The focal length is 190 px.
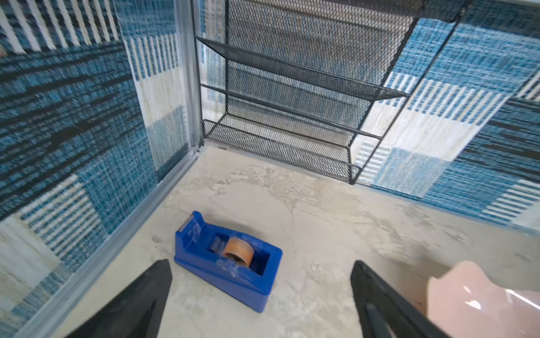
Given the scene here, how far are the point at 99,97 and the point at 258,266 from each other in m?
0.322

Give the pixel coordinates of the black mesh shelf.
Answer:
(292, 87)

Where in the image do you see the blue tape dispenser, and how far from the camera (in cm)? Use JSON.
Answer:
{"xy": [228, 257], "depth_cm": 24.3}

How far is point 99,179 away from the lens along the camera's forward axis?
309mm

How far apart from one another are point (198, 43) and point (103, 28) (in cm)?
19.4

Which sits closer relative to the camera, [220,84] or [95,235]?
[95,235]

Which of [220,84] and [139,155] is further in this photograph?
[220,84]

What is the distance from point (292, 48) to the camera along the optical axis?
0.388m

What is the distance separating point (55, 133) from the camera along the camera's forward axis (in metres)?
0.236

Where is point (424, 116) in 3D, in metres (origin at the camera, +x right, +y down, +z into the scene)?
(0.353, -0.094, 0.404)

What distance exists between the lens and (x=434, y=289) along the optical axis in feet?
0.825

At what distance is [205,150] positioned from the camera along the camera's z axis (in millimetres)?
512

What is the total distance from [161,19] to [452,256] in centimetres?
69.5

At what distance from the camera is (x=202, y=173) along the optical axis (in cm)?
44.5

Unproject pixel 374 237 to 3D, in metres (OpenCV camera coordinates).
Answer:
(0.228, 0.137, 0.375)

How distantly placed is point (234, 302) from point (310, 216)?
0.206 m

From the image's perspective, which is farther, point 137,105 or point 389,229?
point 389,229

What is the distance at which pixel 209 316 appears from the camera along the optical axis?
24.9 cm

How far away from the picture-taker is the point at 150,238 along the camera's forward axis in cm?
31.4
